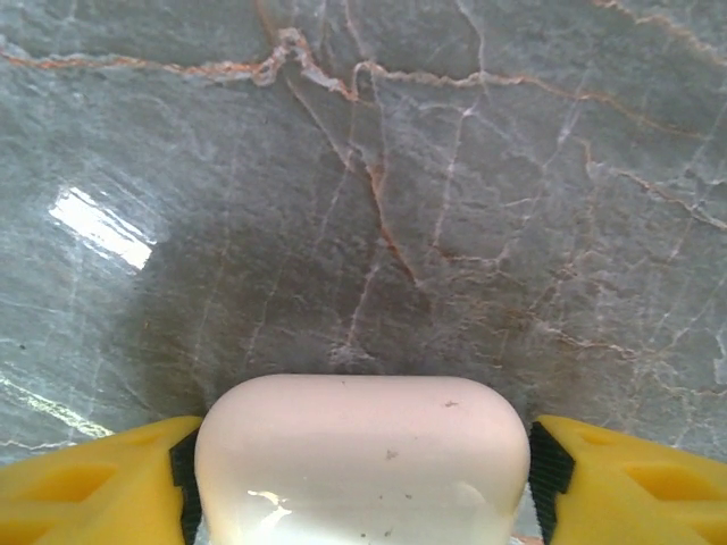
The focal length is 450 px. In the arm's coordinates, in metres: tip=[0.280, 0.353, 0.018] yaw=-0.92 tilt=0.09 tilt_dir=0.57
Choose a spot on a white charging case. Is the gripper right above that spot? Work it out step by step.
White charging case: at (324, 459)
Where the gripper would land: (369, 435)
Offset right in the picture ≈ -0.007 m
Offset up in the picture ≈ 0.010 m, after correcting for the viewing angle (in raw pixels, the point is below the landing spot)
Picture right, in the arm's axes = (cos(yaw), sin(yaw)) = (cos(-0.92), sin(-0.92)) = (0.606, -0.796)
Picture up, in the arm's axes = (-sin(yaw), cos(yaw)) = (0.796, 0.606)
Move = offset right × picture right + offset up × picture up = -0.007 × (0.606, -0.796) + 0.010 × (0.796, 0.606) = (0.004, 0.012) m
Target = tip + move = (0.280, 0.353) + (0.004, 0.012) = (0.284, 0.365) m
Length of the move = √(0.004² + 0.012²) = 0.013 m
Lined up (within 0.02 m)? 0.013 < 0.02, so yes
